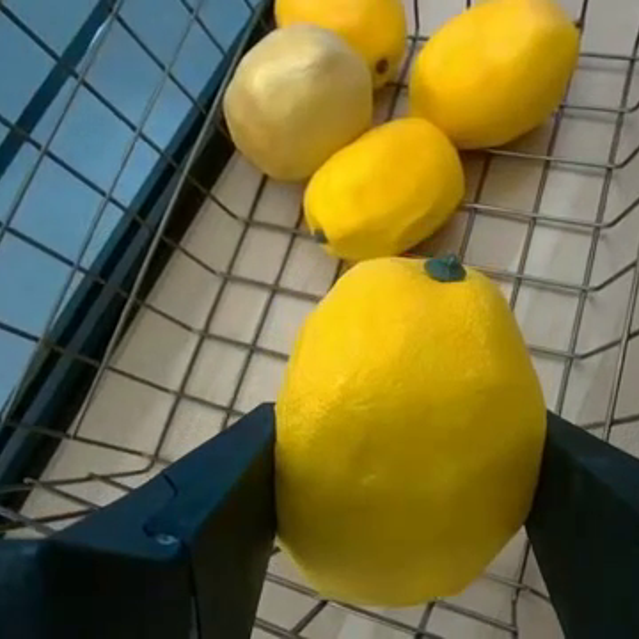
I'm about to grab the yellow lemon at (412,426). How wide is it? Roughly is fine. 0.04 m
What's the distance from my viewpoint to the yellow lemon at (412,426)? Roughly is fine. 0.08 m
